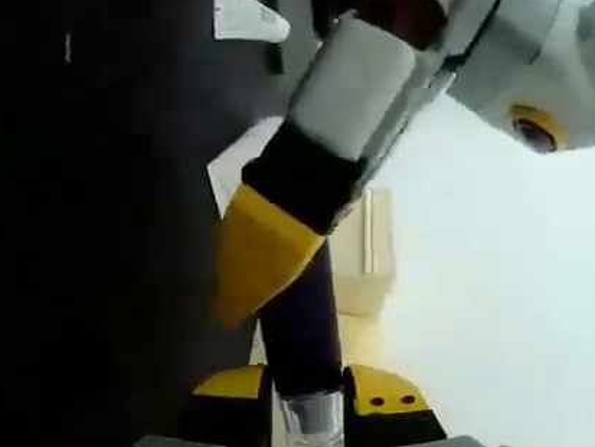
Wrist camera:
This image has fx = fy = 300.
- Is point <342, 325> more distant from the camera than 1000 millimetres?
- No
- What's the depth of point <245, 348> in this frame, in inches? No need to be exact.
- 11 inches
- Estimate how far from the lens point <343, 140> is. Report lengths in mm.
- 66 millimetres
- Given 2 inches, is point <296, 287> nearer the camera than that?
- No
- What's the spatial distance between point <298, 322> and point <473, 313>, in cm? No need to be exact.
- 51 centimetres
